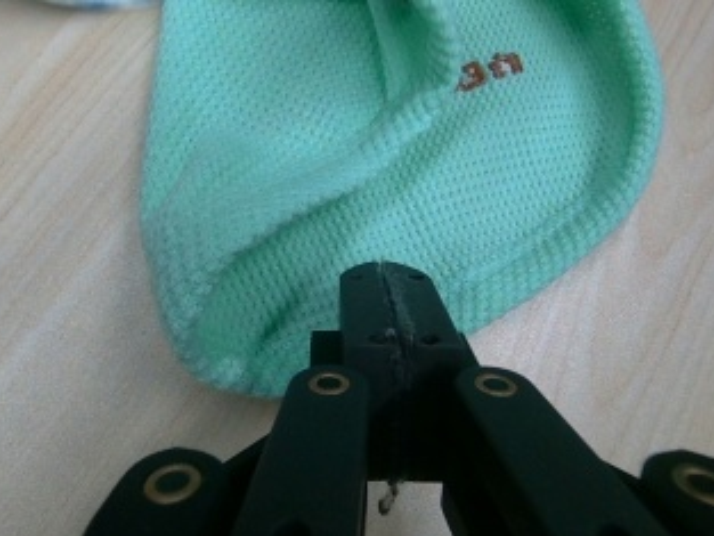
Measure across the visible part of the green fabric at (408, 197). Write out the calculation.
True span ≈ 12.4 cm
Edge pixels: (142, 197), (637, 197)
Apparent span = 637 - 142 = 495 px
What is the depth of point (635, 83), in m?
0.137
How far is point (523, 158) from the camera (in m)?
0.133
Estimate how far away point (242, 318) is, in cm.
9.3
